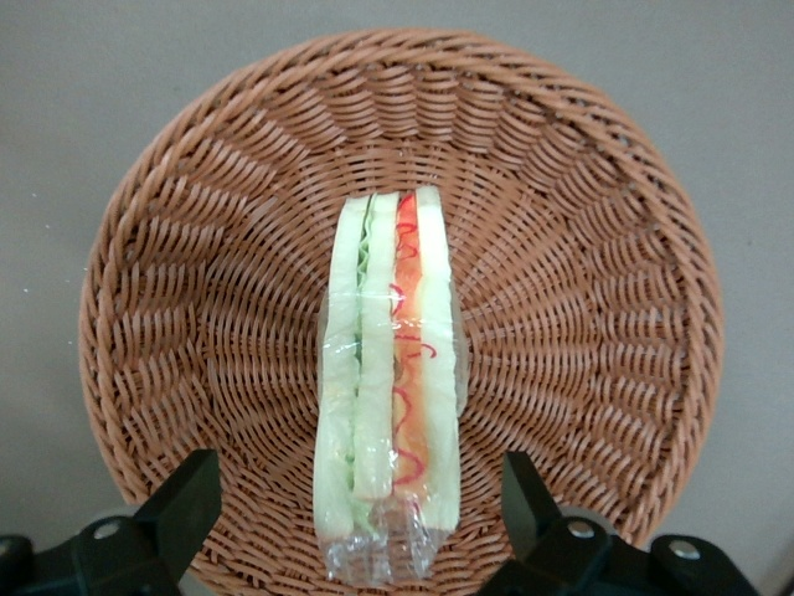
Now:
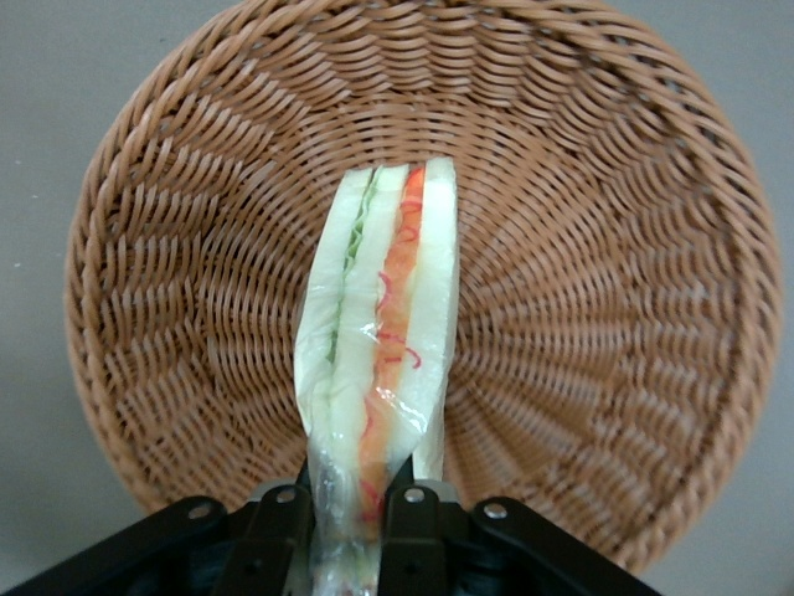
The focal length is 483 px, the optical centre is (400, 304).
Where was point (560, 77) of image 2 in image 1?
[529, 130]
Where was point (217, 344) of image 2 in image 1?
[217, 365]
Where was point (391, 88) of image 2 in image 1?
[382, 135]
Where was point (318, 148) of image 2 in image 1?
[316, 186]
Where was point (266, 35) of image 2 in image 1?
[276, 90]
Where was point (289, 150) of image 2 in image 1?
[290, 188]
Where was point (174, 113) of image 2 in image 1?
[190, 155]
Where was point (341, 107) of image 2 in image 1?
[338, 151]
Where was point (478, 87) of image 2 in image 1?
[459, 136]
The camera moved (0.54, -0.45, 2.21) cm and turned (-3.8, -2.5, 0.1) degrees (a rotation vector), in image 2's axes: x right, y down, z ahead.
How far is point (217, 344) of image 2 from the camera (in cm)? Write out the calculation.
In image 1: (217, 365)
Lens distortion: small
Without the rotation = (217, 365) rotated by (3.8, 2.5, -0.1) degrees = (242, 332)
Parallax in x = 242 − 217 = 25 px
Pixels from centre = 242 − 400 = -158 px
Depth = (focal length × move right − pixels from centre × move ahead) / parallax = (483 × 0.54 − (-158) × 2.21) / 25 = (260.82 − (-349.18)) / 25 = 610 / 25 = 24.4 cm
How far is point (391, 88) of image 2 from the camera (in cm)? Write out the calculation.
In image 1: (382, 135)
Lens distortion: small
Without the rotation = (382, 135) rotated by (3.8, 2.5, -0.1) degrees = (403, 98)
Parallax in x = 403 − 391 = 12 px
Pixels from centre = 403 − 400 = 3 px
Depth = (focal length × move right − pixels from centre × move ahead) / parallax = (483 × 0.54 − 3 × 2.21) / 12 = (260.82 − 6.63) / 12 = 254.19 / 12 = 21.2 cm
